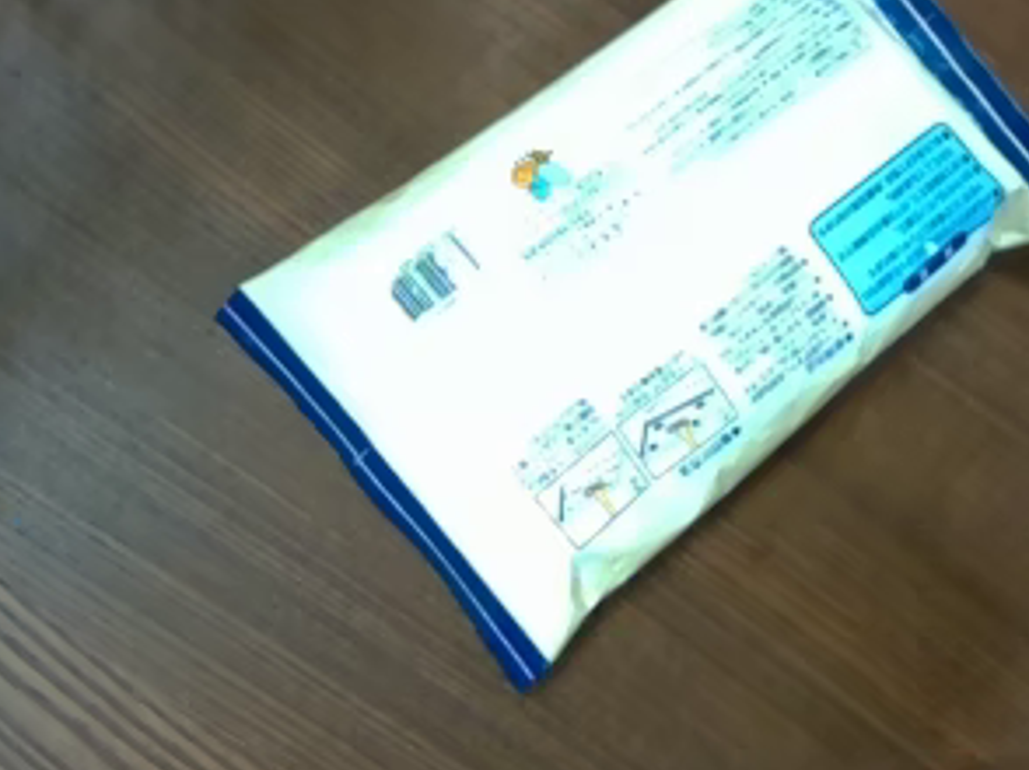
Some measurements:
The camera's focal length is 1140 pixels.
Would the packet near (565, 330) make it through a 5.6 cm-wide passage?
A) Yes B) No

B

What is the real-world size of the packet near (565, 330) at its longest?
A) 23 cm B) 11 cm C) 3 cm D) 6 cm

A

